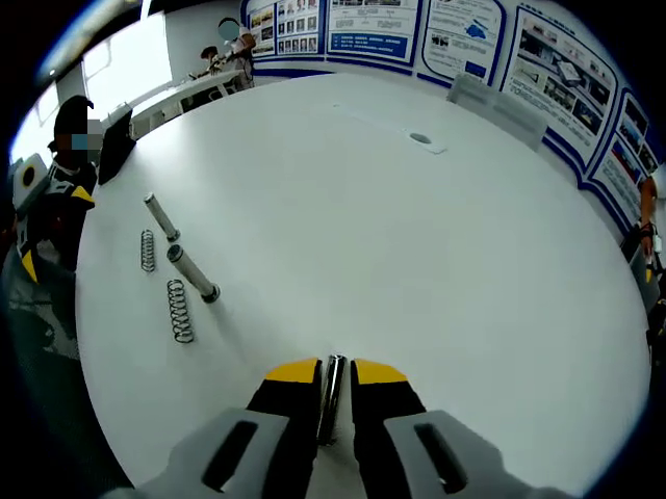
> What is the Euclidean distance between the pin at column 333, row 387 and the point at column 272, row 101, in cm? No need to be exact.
60cm
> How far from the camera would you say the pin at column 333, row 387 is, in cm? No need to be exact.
11cm
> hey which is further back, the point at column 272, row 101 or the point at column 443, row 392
The point at column 272, row 101
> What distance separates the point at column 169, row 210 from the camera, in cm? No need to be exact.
21cm
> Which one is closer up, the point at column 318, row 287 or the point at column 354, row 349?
The point at column 354, row 349
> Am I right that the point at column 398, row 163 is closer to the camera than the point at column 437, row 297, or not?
No
